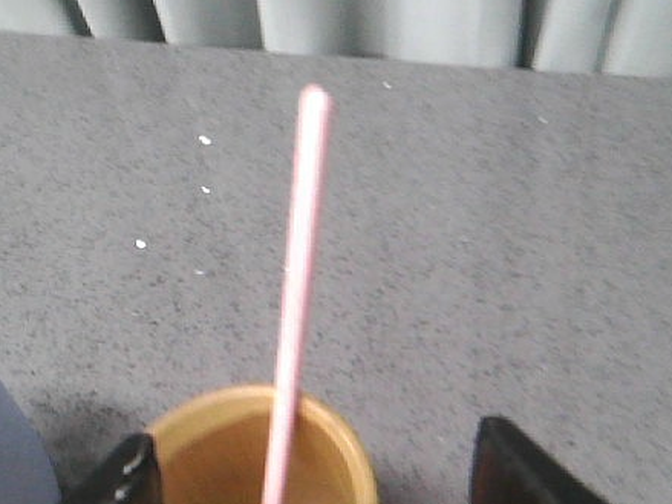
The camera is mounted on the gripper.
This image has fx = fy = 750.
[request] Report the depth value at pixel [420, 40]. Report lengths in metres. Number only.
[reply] 0.549
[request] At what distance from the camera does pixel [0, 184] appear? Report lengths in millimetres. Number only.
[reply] 506
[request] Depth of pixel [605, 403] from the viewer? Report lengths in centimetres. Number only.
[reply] 36.3
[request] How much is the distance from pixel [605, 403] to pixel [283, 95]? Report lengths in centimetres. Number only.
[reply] 30.3
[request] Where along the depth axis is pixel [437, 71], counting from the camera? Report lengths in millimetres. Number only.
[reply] 540
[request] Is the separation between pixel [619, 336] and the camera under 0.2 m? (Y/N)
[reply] N
